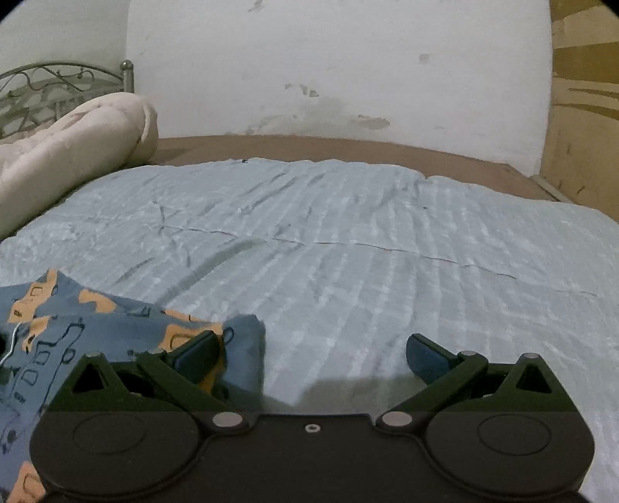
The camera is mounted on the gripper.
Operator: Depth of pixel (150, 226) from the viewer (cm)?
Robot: 29.6
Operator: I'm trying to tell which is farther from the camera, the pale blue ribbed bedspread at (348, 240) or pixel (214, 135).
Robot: pixel (214, 135)
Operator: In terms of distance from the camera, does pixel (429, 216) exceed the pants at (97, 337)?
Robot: yes
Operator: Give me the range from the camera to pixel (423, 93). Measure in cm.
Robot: 101.8
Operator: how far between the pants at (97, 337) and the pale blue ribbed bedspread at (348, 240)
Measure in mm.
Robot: 205
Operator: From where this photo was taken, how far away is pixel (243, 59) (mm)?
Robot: 1141
